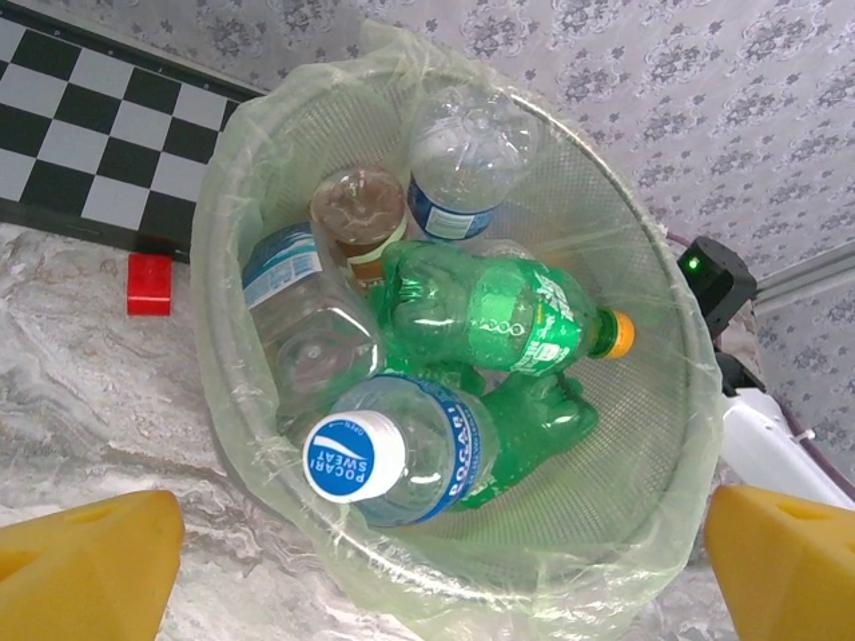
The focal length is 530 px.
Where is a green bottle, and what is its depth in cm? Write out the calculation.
Position in the image: (509, 314)
Edges: (496, 369), (511, 258)
Size in pixels = √((511 − 496)² + (369 − 258)²) = 112 px
Real size ≈ 5.9 cm
Distance = focal length × real size ÷ size in pixels = 530 × 5.9 ÷ 112 = 27.9 cm
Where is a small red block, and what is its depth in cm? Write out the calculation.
Position in the image: (150, 273)
Edges: (148, 315), (150, 256)
Size in pixels = √((150 − 148)² + (315 − 256)²) = 59 px
Real size ≈ 4.9 cm
Distance = focal length × real size ÷ size in pixels = 530 × 4.9 ÷ 59 = 44.0 cm
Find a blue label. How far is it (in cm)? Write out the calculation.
Position in the image: (339, 454)
Edges: (315, 482), (366, 432)
Size in pixels = √((366 − 315)² + (482 − 432)²) = 71 px
Real size ≈ 2.4 cm
Distance = focal length × real size ÷ size in pixels = 530 × 2.4 ÷ 71 = 17.9 cm
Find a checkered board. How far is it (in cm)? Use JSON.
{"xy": [111, 127], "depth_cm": 43.4}
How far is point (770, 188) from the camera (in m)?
0.684
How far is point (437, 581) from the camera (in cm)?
18.5
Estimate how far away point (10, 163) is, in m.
0.391
